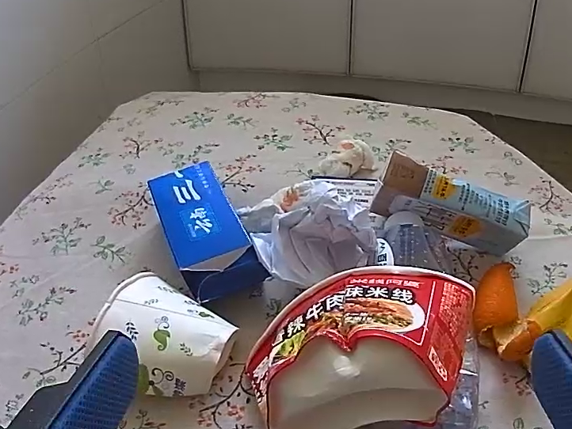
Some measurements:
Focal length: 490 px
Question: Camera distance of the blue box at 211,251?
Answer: 328 millimetres

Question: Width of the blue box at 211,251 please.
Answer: 54 millimetres

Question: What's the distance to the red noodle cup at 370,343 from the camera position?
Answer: 212 millimetres

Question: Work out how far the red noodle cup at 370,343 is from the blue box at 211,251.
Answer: 157 millimetres

